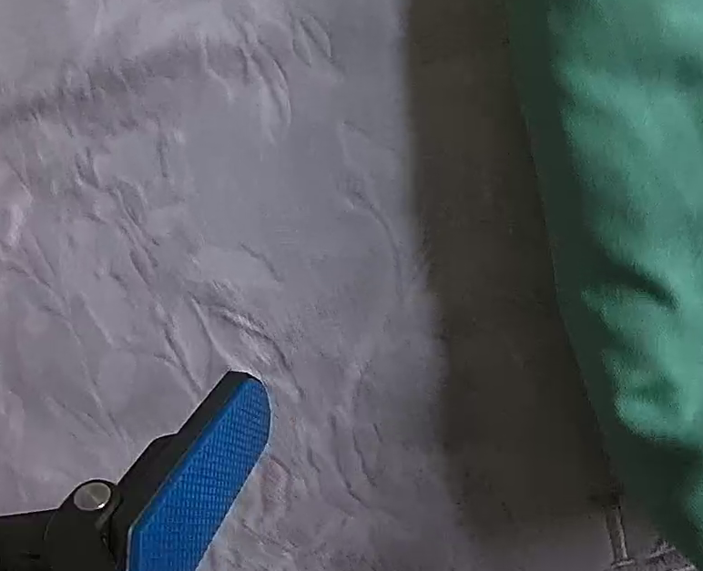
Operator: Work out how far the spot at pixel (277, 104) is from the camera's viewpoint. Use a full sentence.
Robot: Looking through the camera, the spot at pixel (277, 104) is about 18.1 cm away.
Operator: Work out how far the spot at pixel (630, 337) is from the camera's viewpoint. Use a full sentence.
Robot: Looking through the camera, the spot at pixel (630, 337) is about 11.2 cm away.
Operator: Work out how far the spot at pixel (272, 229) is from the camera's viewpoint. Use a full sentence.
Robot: Looking through the camera, the spot at pixel (272, 229) is about 17.6 cm away.
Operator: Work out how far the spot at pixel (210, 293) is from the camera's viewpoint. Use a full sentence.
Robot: Looking through the camera, the spot at pixel (210, 293) is about 17.9 cm away.
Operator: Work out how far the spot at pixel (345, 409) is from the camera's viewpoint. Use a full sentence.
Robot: Looking through the camera, the spot at pixel (345, 409) is about 16.4 cm away.
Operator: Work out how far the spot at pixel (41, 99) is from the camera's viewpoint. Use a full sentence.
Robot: Looking through the camera, the spot at pixel (41, 99) is about 21.0 cm away.
